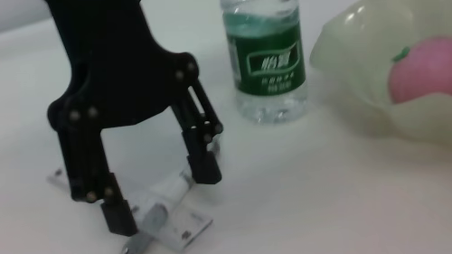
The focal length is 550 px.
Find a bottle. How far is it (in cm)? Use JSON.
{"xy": [264, 43], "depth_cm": 41.1}
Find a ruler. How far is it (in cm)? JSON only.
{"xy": [179, 226], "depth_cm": 35.4}
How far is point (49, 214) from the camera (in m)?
0.40
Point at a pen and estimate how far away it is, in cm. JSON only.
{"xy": [140, 245], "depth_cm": 34.5}
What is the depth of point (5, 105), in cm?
57.4
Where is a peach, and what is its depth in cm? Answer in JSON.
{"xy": [425, 73], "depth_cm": 38.3}
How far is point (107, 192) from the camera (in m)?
0.29
